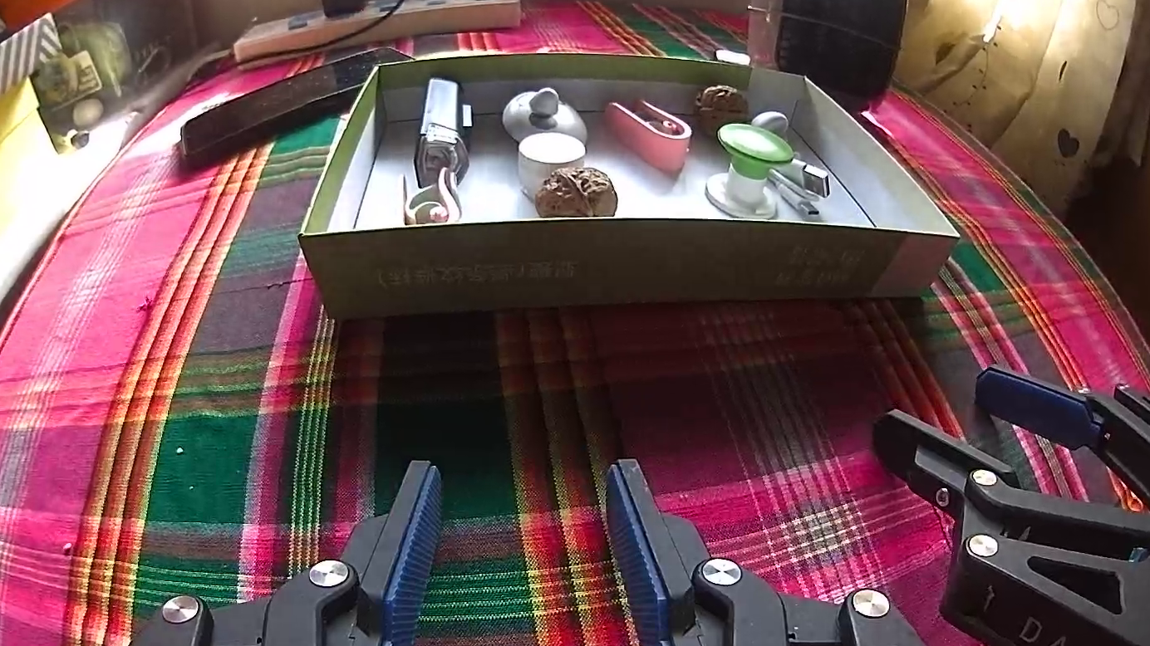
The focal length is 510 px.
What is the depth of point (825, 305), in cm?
16.7
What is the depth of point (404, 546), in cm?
8.8
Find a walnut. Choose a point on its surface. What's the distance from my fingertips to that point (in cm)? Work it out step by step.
Where the fingertips would meet: at (521, 479), depth ≈ 13.1 cm
Walnut: at (574, 191), depth ≈ 16.6 cm
Forward = object depth − fingertip depth = 16.6 − 13.1 = 3.5 cm
Right of the fingertips ≈ 1.8 cm
Down from the fingertips ≈ -8.7 cm
Straight-line distance = √(forward² + right² + down²) = √(3.5² + 1.8² + (-8.7)²) = 9.5 cm
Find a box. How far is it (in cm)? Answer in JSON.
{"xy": [879, 236], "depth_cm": 14.2}
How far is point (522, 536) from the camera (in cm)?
11.9
